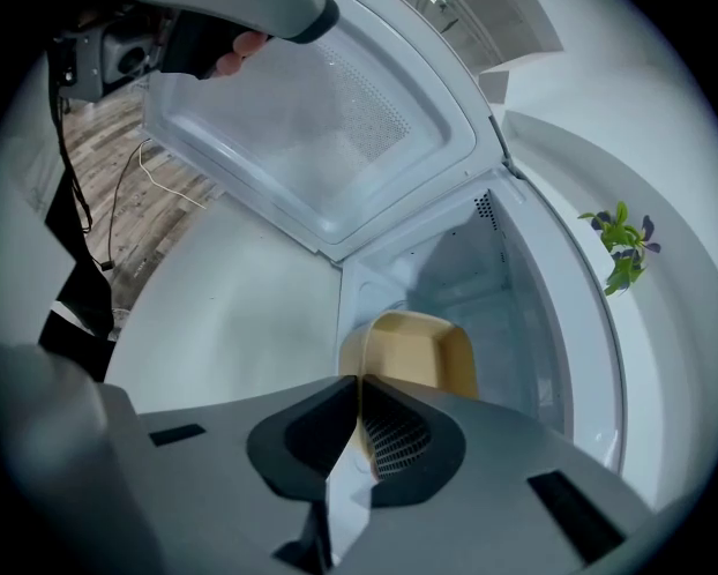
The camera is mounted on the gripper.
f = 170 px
Query: Depth-wise, which is further back, the spot at pixel 199,248 or the spot at pixel 501,253?
Result: spot at pixel 501,253
Query: Depth-wise, which is further back, the spot at pixel 260,222 or the spot at pixel 484,177?
Result: spot at pixel 260,222
Query: What is the distance between the camera and the spot at pixel 319,140? Use inches. Leave out the unit.
Result: 5.2
Query: Is the spot at pixel 379,340 out past 10 inches from the camera? Write 1 for yes and 0 for no.
Result: 0
Query: I'd like the distance from the camera to the spot at pixel 410,198. Use inches. Leave out the unit.
Result: 6.2
